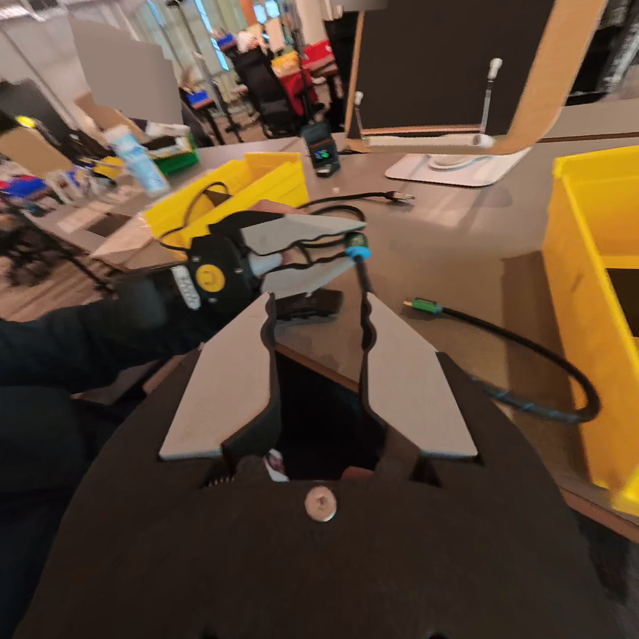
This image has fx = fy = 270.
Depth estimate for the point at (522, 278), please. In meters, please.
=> 0.312 m
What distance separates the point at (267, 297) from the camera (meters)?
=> 0.125 m
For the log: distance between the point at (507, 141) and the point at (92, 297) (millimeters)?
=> 3049 mm
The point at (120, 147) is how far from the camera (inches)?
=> 34.6 in
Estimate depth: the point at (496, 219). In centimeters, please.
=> 39.1 cm
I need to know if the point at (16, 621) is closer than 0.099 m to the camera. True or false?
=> false
